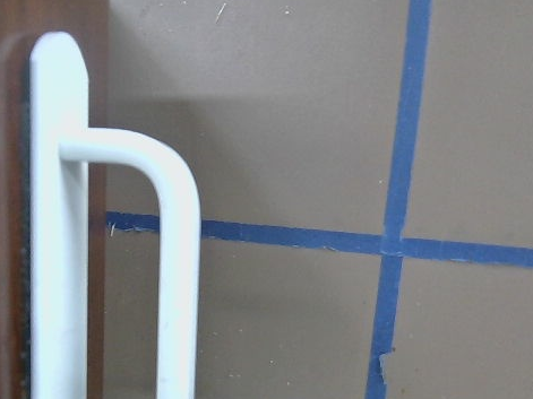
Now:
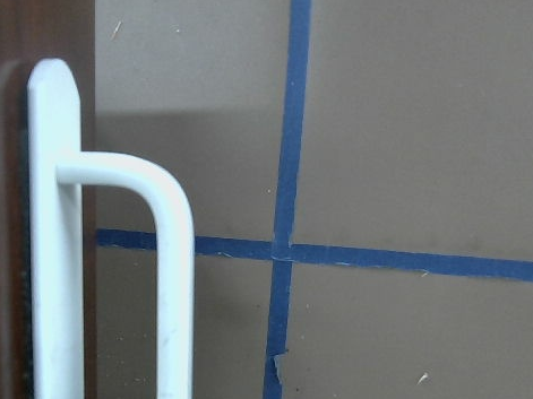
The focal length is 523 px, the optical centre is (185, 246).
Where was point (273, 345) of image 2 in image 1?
[379, 343]
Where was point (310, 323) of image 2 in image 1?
[420, 322]
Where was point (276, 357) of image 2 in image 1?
[382, 356]
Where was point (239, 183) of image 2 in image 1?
[348, 173]
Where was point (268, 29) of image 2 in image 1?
[385, 11]
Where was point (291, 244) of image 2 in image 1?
[402, 238]
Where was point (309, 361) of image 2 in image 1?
[417, 361]
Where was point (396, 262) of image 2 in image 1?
[517, 259]
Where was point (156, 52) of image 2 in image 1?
[262, 35]
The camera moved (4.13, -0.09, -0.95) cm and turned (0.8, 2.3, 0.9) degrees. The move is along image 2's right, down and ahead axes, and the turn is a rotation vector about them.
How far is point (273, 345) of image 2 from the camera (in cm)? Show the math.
Match in image 1: (379, 343)
Lens distortion: small
Corrected for the turn = (379, 343) rotated by (-0.8, -2.3, -0.9) degrees = (357, 346)
Parallax in x = 357 - 273 = 84 px
Pixels from centre = 357 - 185 = 172 px
Depth = (focal length * move right - pixels from centre * move ahead) / parallax = (523 * 4.13 - 172 * (-0.95)) / 84 = (2159.99 - (-163.4)) / 84 = 2323.39 / 84 = 27.7 cm
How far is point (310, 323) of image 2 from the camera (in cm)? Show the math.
Match in image 1: (420, 322)
Lens distortion: small
Corrected for the turn = (420, 322) rotated by (-0.8, -2.3, -0.9) degrees = (397, 325)
Parallax in x = 397 - 310 = 87 px
Pixels from centre = 397 - 185 = 212 px
Depth = (focal length * move right - pixels from centre * move ahead) / parallax = (523 * 4.13 - 212 * (-0.95)) / 87 = (2159.99 - (-201.4)) / 87 = 2361.39 / 87 = 27.1 cm
